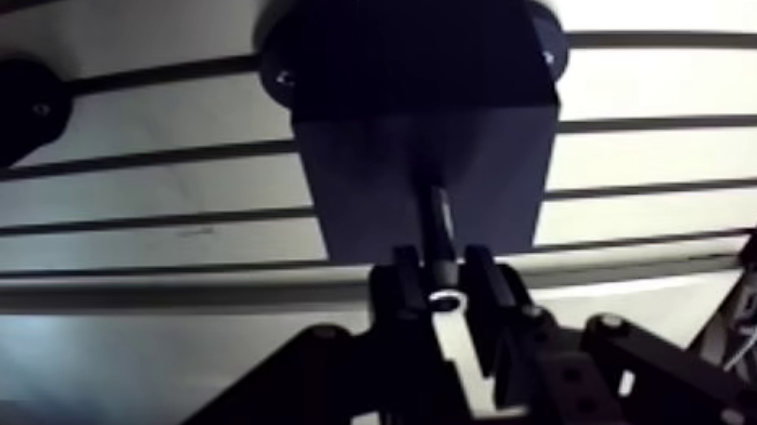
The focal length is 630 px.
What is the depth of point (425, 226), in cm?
18.1
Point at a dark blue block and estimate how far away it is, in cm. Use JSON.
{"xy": [417, 78], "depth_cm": 17.2}
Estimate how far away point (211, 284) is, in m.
0.39
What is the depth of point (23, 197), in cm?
31.6
